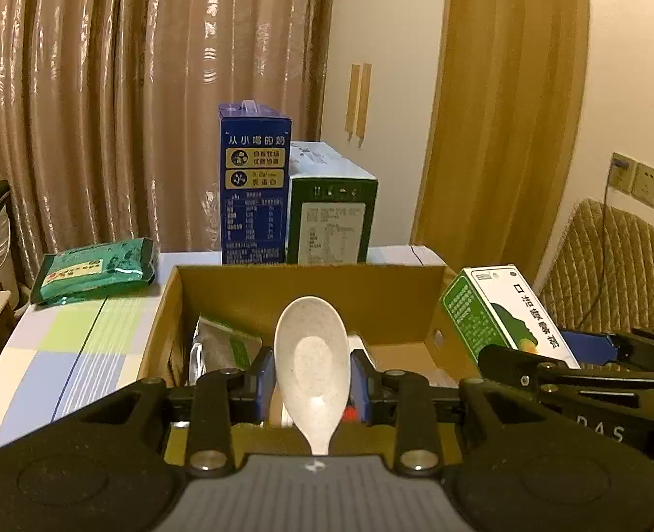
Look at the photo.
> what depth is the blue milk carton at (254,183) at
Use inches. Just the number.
17.7
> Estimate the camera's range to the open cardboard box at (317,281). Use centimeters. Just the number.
40.7
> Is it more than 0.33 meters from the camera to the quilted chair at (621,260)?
Yes.
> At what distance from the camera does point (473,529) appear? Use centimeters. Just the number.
4.1
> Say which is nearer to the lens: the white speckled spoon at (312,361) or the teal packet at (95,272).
white speckled spoon
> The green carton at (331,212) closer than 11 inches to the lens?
No.
